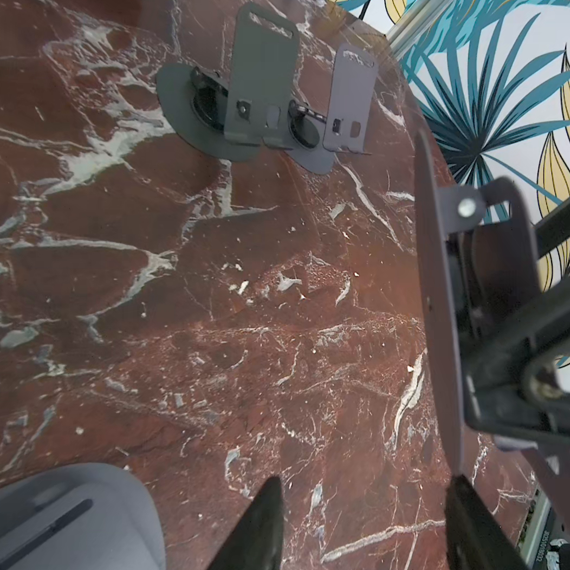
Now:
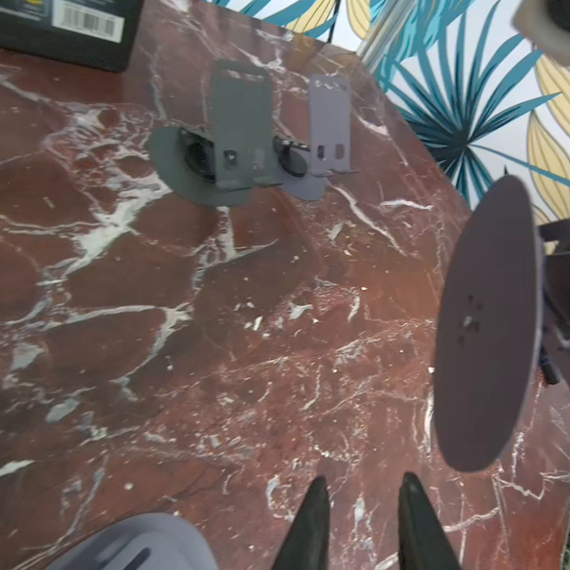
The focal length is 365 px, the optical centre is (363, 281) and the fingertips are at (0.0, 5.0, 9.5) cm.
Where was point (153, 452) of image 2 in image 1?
[112, 400]
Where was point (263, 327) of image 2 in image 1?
[248, 293]
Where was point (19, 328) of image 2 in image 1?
out of view
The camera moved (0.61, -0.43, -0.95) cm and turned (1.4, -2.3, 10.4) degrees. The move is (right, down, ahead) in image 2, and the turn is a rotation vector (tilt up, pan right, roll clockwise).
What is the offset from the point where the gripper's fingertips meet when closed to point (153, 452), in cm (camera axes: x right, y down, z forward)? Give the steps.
Same point in image 1: (112, 400)
Lens distortion: small
With the camera's turn undone = (112, 400) rotated by (-1.4, 2.3, -10.4) degrees = (156, 448)
Parallax in y = 448 - 452 = -4 px, too small to triangulate
Estimated depth ≈ 19.2 cm
Right of the camera ≈ -11.0 cm
Down from the camera ≈ 8.4 cm
From the fingertips = (right, down, depth) - fingertips = (-11.0, 8.4, 19.2) - (0.0, 5.0, 9.5) = (-11.0, 3.4, 9.7) cm
Between the fingers? no
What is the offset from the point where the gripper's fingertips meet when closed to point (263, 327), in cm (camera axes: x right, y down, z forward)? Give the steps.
Same point in image 1: (248, 293)
Lens distortion: small
With the camera's turn undone = (248, 293) rotated by (-1.4, 2.3, -10.4) degrees = (268, 321)
Parallax in y = 321 - 327 = -6 px, too small to triangulate
Estimated depth ≈ 27.1 cm
Right of the camera ≈ -7.4 cm
Down from the camera ≈ 3.2 cm
From the fingertips = (right, down, depth) - fingertips = (-7.4, 3.2, 27.1) - (0.0, 5.0, 9.5) = (-7.4, -1.8, 17.6) cm
Between the fingers? no
